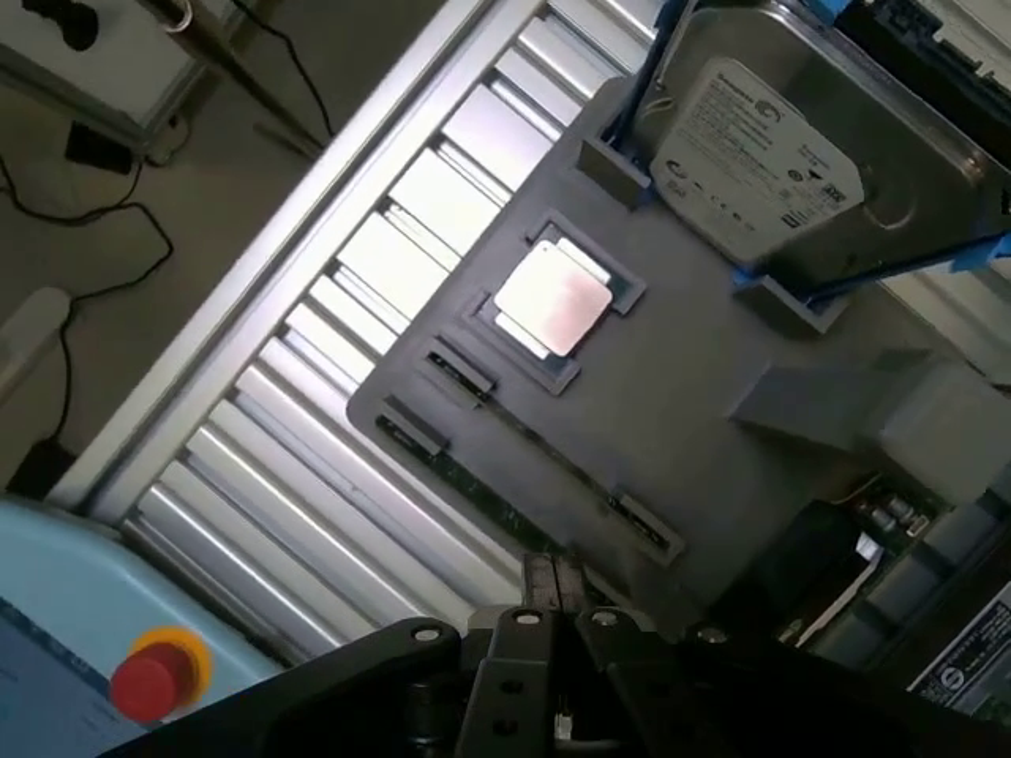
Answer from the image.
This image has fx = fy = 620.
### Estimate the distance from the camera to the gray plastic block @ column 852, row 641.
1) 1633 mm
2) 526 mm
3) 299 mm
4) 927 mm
3

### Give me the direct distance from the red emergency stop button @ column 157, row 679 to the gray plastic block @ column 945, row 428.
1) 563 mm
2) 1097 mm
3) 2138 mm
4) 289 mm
4

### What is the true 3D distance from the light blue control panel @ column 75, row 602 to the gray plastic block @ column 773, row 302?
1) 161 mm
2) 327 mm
2

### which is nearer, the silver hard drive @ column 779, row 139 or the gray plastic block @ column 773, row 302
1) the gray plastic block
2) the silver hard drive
2

